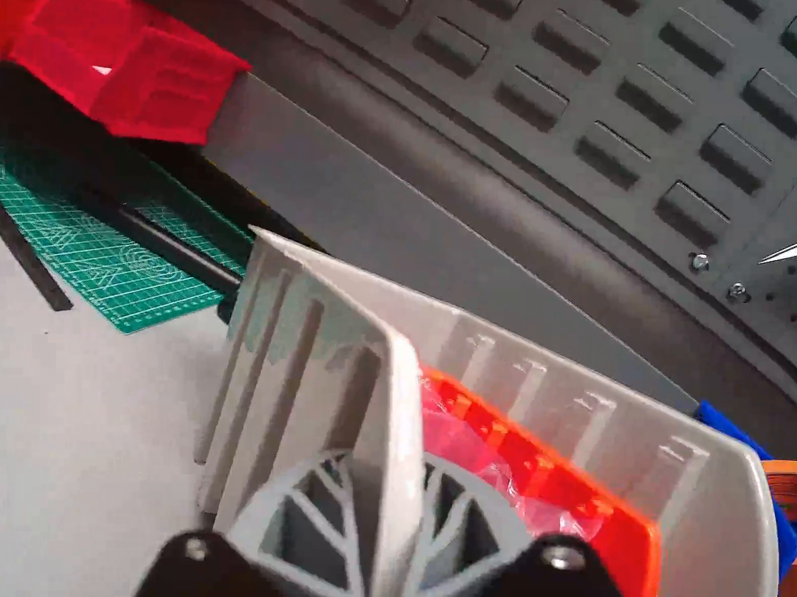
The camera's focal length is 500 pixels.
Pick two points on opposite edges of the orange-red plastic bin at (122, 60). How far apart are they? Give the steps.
True span ≈ 15.0 cm
Edges: (36, 9), (213, 119)
Span in the image = √((213 - 36)² + (119 - 9)²) = 208 px
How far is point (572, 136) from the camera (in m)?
0.36
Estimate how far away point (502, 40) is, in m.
0.36
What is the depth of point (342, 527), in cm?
8.4
